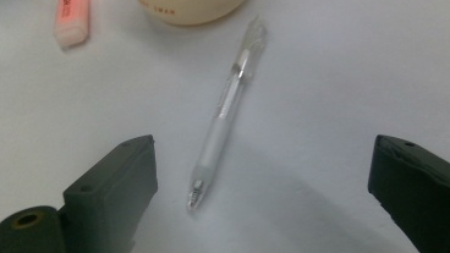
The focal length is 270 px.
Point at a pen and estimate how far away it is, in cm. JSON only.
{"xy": [224, 114], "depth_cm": 16.9}
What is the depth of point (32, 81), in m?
0.205
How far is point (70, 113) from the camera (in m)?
0.185
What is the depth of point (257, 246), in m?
0.130
